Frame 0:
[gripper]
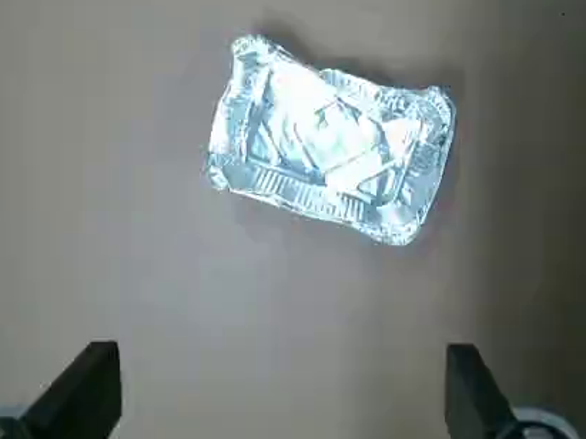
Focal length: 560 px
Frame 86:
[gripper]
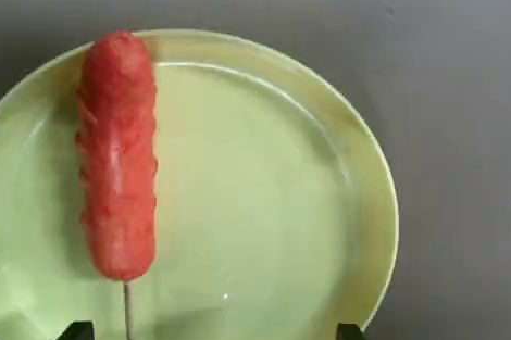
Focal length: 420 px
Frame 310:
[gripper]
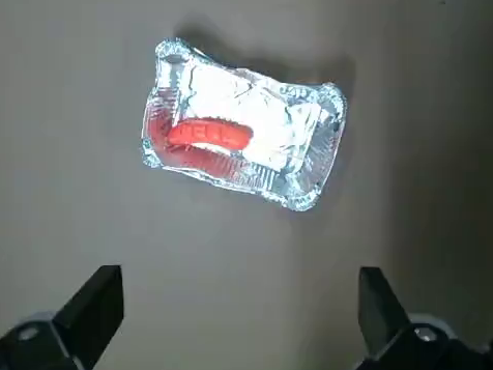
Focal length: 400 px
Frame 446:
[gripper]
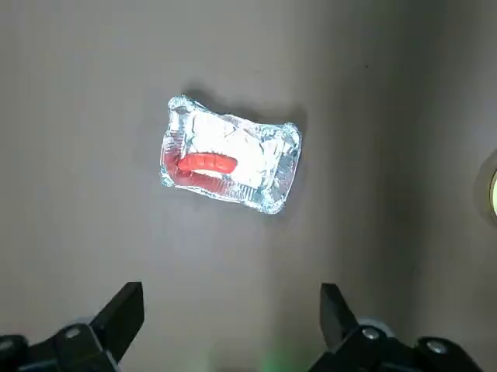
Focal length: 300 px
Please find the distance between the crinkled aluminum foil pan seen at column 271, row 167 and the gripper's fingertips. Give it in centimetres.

37.7 cm

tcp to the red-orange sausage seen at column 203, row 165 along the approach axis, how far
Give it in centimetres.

38.3 cm

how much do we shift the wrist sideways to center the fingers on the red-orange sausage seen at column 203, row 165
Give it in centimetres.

left 7.9 cm

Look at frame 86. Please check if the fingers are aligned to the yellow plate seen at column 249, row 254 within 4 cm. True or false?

true

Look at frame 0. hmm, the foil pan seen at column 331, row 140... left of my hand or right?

right

